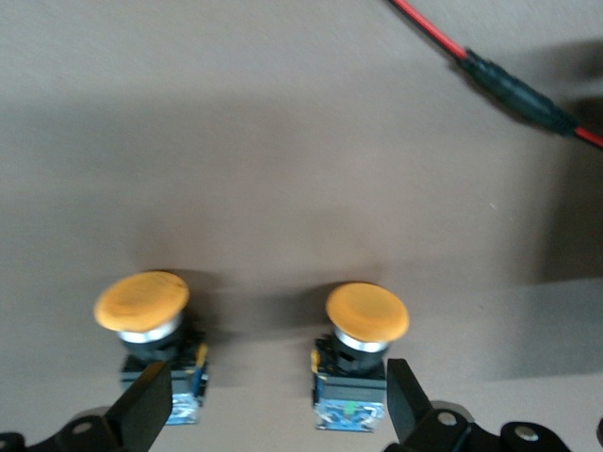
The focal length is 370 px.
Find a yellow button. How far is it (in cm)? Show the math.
Position in the image: (363, 310)
Endpoints: (327, 312), (407, 312)
Size in the image = 407 - 327 = 80 px
Physical size ≈ 3.9 cm
Depth = focal length · physical size / size in the image = 370 · 3.9 / 80 = 18.0 cm
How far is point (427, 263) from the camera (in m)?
0.188
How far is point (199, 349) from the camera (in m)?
0.186
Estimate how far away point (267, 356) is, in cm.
21.0
